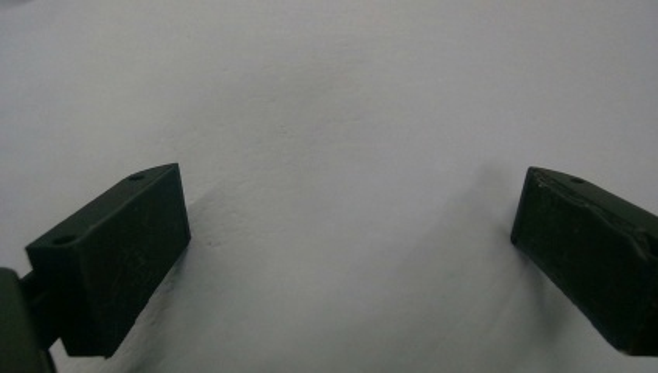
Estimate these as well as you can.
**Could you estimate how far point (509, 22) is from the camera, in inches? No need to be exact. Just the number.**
5

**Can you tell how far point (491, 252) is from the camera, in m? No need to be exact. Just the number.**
0.10

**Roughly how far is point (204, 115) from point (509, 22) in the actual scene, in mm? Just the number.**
126

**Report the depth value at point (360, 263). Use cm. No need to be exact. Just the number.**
9

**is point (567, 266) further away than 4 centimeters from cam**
yes

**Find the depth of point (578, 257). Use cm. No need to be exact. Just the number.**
7

